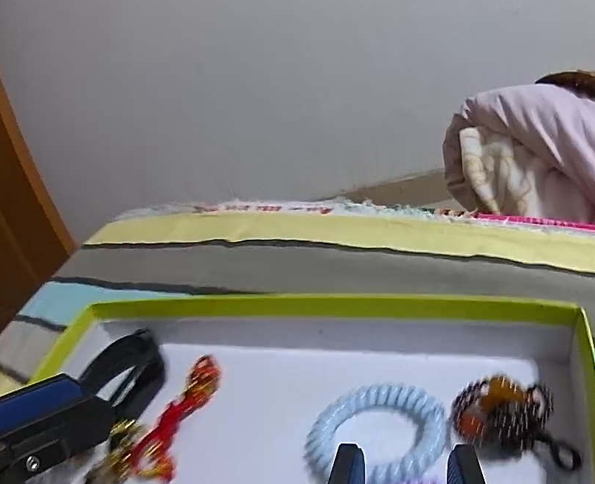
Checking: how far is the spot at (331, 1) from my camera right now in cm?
approximately 103.1 cm
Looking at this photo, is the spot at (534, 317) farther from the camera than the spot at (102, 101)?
nope
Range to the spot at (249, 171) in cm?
approximately 127.6 cm
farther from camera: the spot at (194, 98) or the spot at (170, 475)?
the spot at (194, 98)
